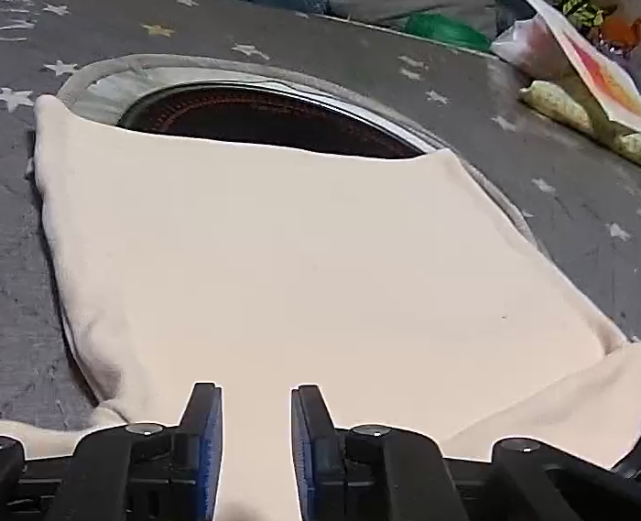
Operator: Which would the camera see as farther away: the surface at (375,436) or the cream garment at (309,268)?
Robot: cream garment at (309,268)
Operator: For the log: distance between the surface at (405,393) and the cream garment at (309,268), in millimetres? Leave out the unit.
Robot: 78
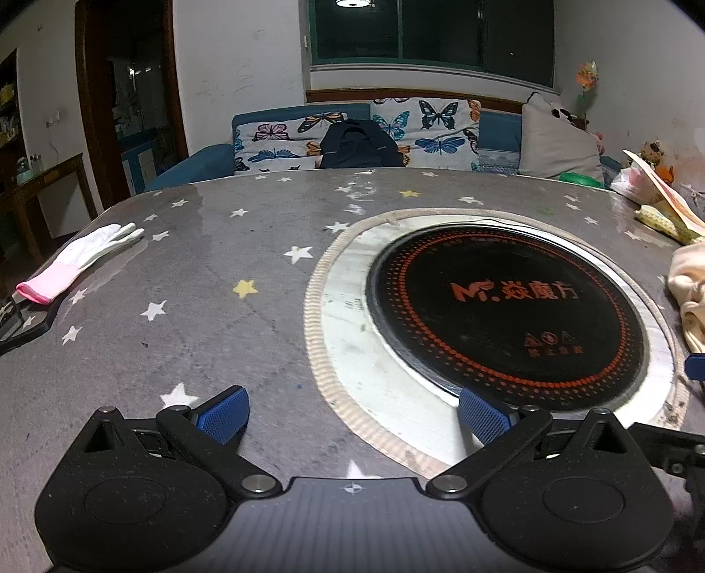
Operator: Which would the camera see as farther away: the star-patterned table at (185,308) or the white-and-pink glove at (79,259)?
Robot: white-and-pink glove
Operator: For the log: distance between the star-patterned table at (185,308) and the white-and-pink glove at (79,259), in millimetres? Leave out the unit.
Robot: 193
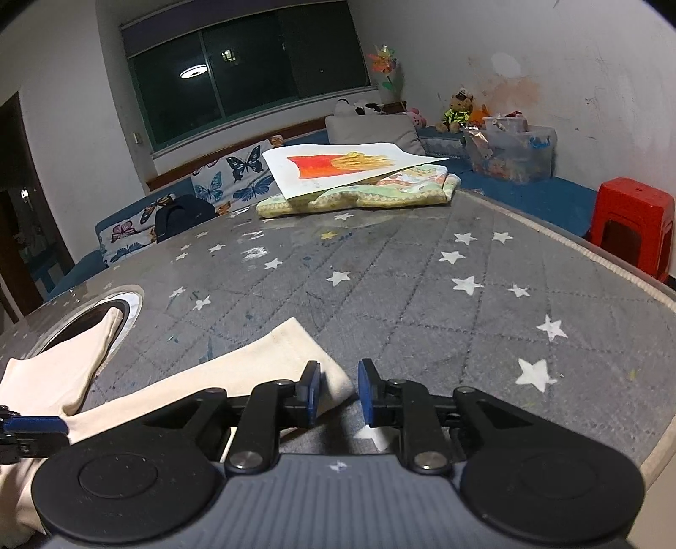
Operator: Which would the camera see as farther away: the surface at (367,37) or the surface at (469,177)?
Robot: surface at (367,37)
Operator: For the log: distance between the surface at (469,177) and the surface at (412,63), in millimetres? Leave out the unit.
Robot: 1181
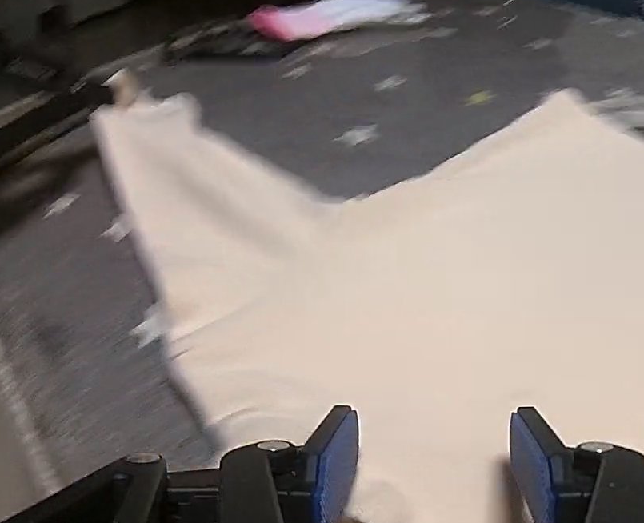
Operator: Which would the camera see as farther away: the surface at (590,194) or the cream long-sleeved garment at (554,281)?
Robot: surface at (590,194)
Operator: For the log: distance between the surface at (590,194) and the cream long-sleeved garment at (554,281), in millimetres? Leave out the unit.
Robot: 81
